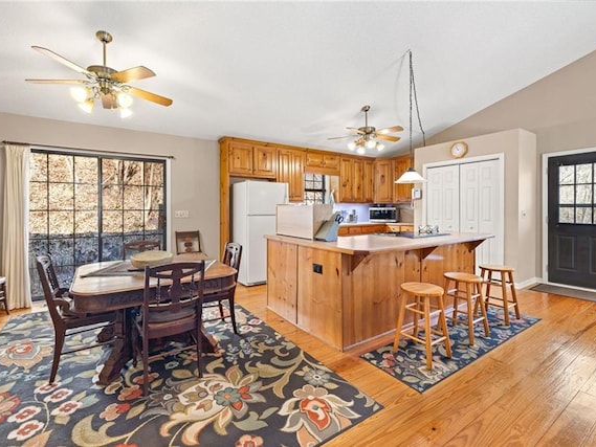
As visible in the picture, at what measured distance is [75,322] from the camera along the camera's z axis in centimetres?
217

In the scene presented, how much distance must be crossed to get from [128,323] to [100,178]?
284 centimetres

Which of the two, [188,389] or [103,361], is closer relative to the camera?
[188,389]

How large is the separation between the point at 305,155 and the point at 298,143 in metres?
0.27

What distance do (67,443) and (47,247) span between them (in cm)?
330

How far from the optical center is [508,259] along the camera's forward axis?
471cm

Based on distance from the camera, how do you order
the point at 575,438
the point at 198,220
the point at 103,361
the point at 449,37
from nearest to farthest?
the point at 575,438 < the point at 103,361 < the point at 449,37 < the point at 198,220

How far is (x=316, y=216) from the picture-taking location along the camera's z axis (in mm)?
2998

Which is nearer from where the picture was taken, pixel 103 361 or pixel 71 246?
pixel 103 361

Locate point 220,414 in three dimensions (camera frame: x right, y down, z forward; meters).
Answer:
(-0.47, 1.15, 1.81)

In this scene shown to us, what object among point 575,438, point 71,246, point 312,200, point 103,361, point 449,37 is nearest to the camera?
point 575,438

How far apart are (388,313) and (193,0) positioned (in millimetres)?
3198

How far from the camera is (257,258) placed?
16.0 feet

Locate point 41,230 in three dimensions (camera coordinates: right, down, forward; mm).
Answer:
(-3389, 96, 3895)

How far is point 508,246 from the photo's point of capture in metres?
4.69

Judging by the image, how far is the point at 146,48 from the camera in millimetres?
2776

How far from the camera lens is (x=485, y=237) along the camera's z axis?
343cm

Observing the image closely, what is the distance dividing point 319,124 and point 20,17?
12.3 feet

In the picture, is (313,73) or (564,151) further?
(564,151)

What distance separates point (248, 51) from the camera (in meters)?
3.09

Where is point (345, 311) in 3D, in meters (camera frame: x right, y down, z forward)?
(0.40, 0.75, 2.59)

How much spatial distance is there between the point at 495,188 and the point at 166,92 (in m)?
4.98

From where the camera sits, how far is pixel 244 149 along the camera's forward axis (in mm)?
5103
